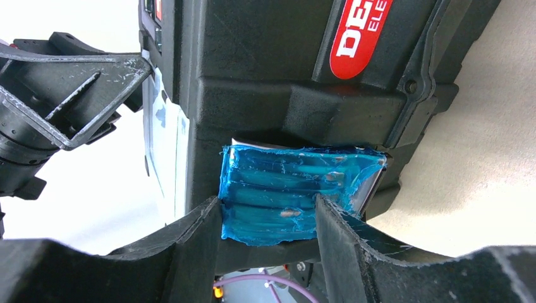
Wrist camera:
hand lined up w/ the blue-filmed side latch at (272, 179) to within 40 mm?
yes
